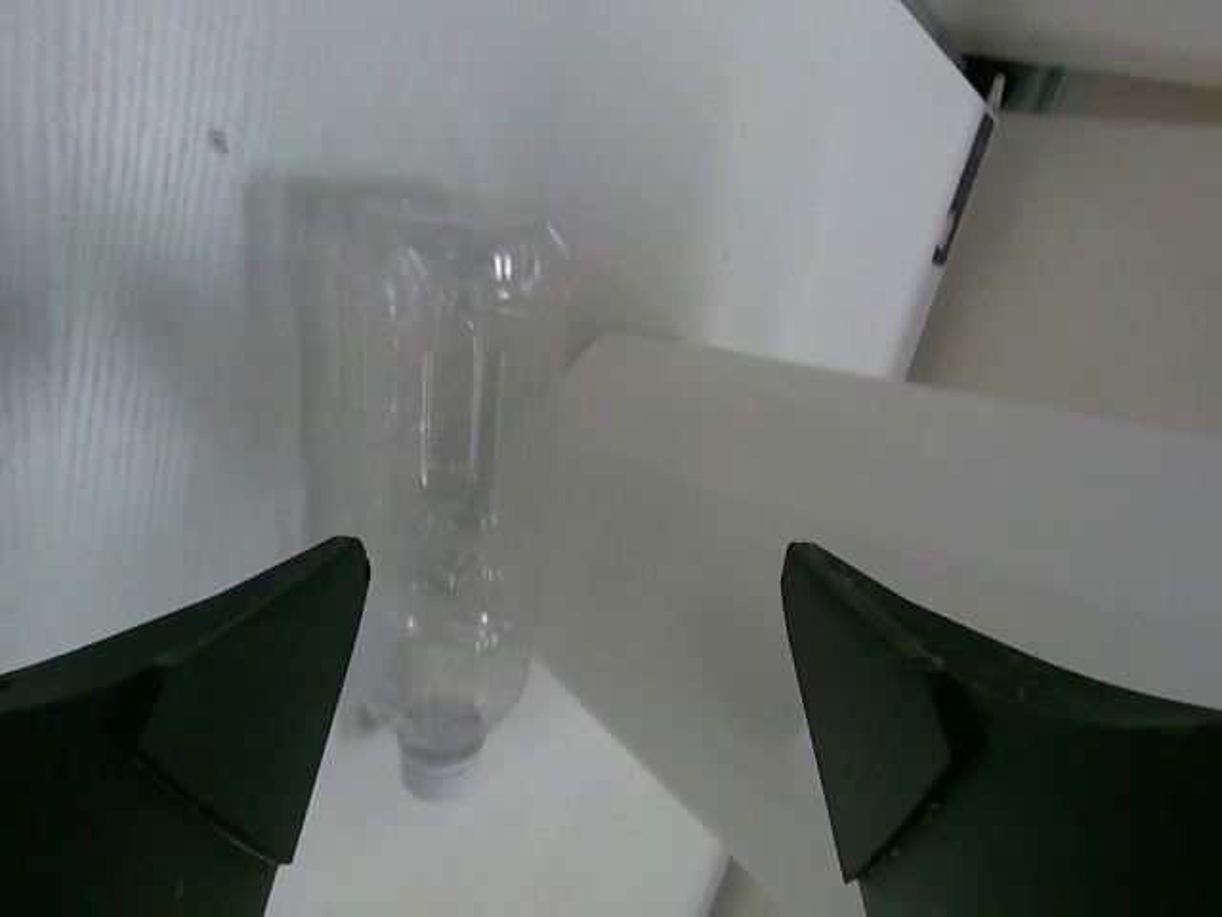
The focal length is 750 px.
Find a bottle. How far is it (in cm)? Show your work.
Pixel: (451, 287)
Edges: (343, 486), (541, 507)
Size in the image = sqrt((541 - 343)**2 + (507 - 486)**2) = 199 px
Physical size ~ 6.9 cm
Depth = focal length * physical size / size in the image = 750 * 6.9 / 199 = 26.0 cm
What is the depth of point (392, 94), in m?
0.206
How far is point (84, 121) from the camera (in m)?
0.158
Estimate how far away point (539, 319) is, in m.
0.280
